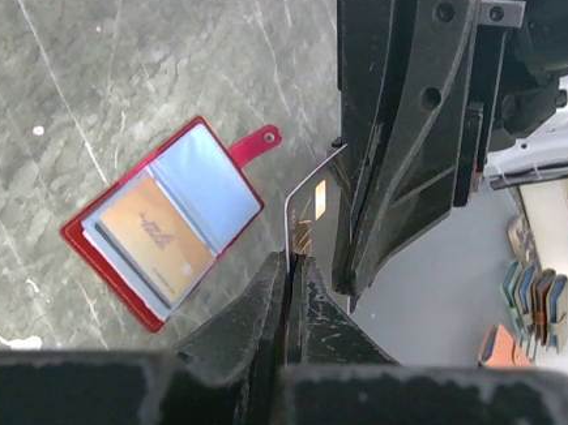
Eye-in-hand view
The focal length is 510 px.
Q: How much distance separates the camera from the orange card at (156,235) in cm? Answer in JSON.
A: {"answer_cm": 39.7}
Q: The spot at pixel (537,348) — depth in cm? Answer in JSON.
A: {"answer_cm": 83.7}
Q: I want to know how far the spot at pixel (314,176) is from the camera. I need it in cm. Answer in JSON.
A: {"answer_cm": 16.5}
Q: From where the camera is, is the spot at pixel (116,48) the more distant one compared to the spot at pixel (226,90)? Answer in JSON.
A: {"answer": false}
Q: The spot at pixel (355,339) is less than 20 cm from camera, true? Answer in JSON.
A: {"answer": true}
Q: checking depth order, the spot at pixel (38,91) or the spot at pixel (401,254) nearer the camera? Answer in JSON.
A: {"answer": "spot at pixel (38,91)"}
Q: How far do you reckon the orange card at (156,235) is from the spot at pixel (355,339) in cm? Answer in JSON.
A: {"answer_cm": 33.1}
